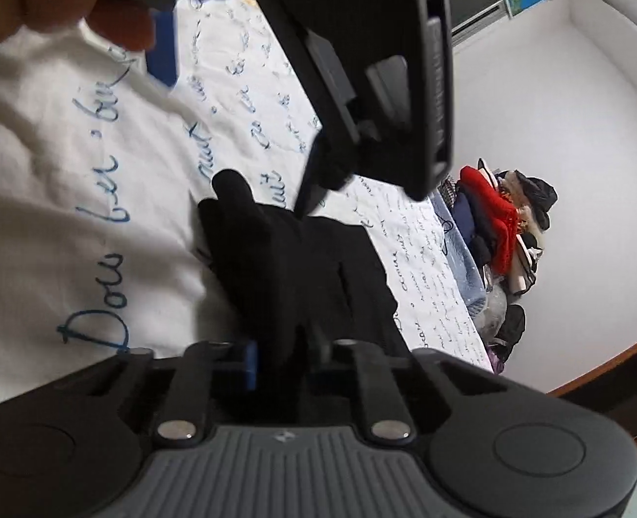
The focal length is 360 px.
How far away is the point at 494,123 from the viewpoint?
2780 mm

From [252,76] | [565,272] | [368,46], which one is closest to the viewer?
[368,46]

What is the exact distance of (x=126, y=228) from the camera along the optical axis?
0.378ft

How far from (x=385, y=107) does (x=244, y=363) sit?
79 millimetres

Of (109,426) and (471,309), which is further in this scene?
(471,309)

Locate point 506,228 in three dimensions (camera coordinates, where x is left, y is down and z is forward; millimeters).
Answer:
(-1169, -176, 2060)

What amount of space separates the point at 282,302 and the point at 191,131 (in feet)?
0.342

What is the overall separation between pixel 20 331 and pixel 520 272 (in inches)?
103.97

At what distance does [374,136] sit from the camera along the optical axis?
0.337 ft

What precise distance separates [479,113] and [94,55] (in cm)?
335.3

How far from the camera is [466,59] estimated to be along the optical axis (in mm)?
2776

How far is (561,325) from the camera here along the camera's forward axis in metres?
2.361

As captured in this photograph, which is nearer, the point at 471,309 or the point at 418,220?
the point at 418,220

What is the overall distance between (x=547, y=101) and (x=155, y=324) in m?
3.481

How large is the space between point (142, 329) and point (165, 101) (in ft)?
0.396

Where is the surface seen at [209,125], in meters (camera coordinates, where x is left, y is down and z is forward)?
(0.061, -0.076, 0.193)

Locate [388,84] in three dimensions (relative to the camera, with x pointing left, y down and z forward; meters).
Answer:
(-0.020, -0.048, 0.093)

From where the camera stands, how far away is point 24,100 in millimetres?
89

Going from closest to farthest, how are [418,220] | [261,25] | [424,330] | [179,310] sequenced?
[179,310]
[424,330]
[261,25]
[418,220]

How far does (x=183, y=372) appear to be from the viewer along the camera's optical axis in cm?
7.7

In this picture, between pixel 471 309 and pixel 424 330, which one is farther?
pixel 471 309

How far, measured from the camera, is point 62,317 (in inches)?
3.34

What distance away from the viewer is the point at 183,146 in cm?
16.3
